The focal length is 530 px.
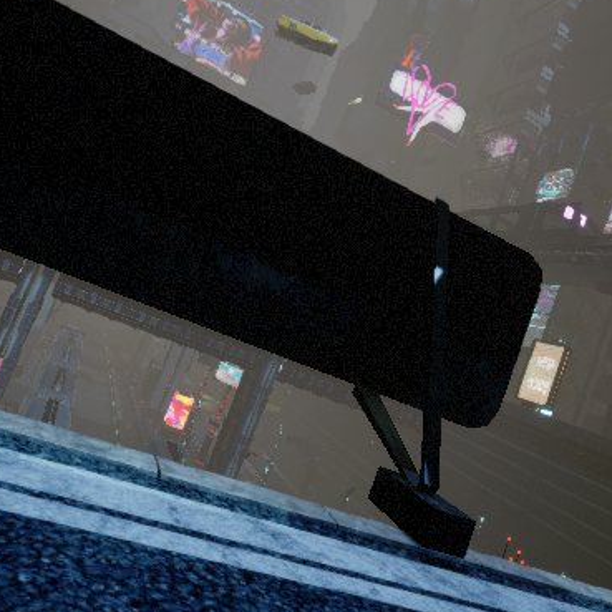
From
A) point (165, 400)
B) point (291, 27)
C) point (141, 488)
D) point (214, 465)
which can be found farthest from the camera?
point (165, 400)

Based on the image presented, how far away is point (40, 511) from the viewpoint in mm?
2193

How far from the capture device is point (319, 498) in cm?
4621

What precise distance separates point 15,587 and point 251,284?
346cm

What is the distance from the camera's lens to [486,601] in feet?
11.4

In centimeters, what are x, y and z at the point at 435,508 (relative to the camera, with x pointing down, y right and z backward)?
(141, 89, -394)

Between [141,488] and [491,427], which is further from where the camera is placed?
[491,427]

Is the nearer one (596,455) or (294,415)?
(596,455)

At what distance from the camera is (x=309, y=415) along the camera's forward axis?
5299 centimetres

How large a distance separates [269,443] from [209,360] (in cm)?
1840

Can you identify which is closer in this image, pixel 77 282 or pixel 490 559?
pixel 490 559

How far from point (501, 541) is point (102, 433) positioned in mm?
32124

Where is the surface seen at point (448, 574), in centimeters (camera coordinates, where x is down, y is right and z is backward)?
(175, 92, -373)

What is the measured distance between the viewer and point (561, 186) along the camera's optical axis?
47.3 meters

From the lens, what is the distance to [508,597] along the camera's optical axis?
12.2 feet

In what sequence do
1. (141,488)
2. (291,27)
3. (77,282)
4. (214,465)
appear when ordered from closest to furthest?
(141,488) < (77,282) < (214,465) < (291,27)

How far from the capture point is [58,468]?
2721mm

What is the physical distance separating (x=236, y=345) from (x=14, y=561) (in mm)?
29080

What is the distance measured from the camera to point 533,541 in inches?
1106

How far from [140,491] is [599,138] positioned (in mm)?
55970

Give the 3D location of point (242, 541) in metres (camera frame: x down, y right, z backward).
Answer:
(1.18, -0.34, -2.77)

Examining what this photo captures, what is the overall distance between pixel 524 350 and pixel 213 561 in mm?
47544

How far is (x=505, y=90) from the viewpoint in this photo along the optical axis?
71149mm
